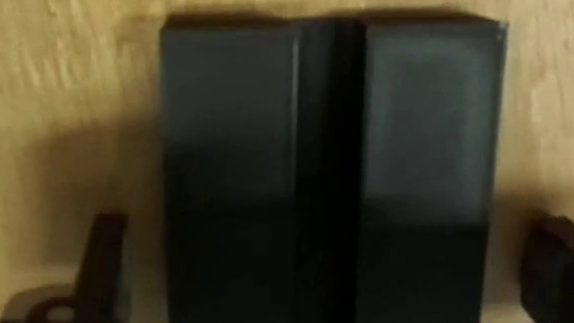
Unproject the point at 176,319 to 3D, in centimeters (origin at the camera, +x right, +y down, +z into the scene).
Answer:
(-2.3, 3.2, 15.0)

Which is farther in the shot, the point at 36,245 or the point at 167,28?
the point at 36,245

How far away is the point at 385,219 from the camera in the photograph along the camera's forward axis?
148 millimetres

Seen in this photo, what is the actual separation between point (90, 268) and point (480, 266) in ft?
0.25

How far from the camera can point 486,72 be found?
0.14m

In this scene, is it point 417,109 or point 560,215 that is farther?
point 560,215

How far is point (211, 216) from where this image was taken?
0.14 metres

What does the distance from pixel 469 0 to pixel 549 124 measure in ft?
0.10

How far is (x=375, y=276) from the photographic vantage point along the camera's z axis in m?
0.15

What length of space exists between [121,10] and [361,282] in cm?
7.3

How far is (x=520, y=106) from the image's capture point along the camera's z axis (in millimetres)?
159

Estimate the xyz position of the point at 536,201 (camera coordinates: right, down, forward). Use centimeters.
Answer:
(5.2, 0.8, 16.6)

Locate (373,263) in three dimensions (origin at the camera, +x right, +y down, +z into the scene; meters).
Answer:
(0.017, 0.020, 0.151)

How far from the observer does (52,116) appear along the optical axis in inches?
5.90

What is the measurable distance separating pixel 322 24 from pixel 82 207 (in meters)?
0.06

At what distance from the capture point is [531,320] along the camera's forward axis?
6.92 inches

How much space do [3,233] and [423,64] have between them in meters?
0.10

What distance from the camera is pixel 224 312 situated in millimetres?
150

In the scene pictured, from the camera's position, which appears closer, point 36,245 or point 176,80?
point 176,80

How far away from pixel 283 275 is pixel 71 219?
0.157 feet

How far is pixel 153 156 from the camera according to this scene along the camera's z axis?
155 millimetres
